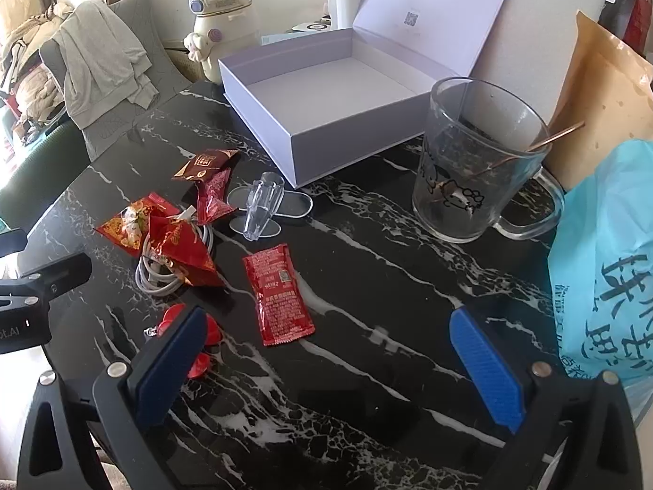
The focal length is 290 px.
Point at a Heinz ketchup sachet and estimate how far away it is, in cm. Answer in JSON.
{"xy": [279, 301], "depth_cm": 19.0}
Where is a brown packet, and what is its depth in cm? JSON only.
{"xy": [206, 166], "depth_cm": 25.7}
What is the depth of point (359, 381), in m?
0.165
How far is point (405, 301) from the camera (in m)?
0.197
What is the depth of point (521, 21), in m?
0.204
